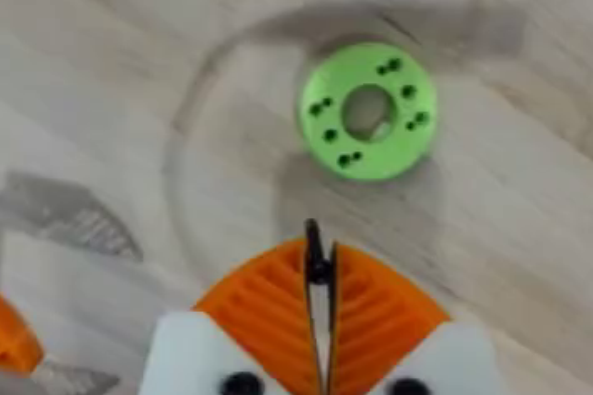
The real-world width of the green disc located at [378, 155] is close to 8.8 cm.
